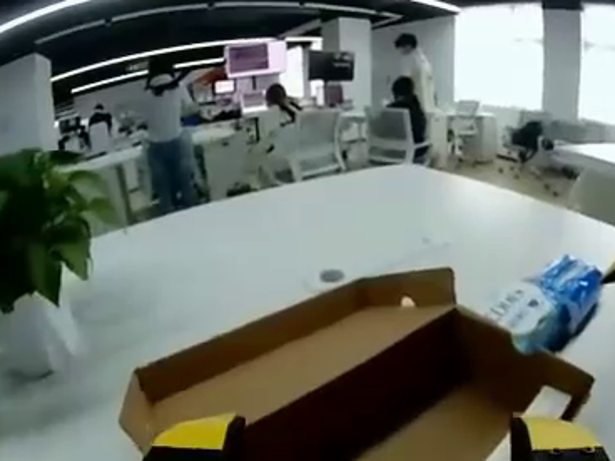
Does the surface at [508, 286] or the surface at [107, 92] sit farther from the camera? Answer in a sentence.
I'd go with the surface at [107, 92].
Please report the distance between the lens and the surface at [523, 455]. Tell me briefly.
Roughly 3 inches.
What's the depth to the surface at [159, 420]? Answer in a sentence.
It's 11 inches away.
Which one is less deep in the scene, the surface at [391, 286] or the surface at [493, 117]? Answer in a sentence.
That's the surface at [391, 286].
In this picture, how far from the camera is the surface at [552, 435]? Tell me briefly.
About 3 inches.
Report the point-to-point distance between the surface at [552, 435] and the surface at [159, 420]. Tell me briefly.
Somewhere around 12 inches.
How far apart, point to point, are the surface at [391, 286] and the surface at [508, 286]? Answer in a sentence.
I get 6 inches.
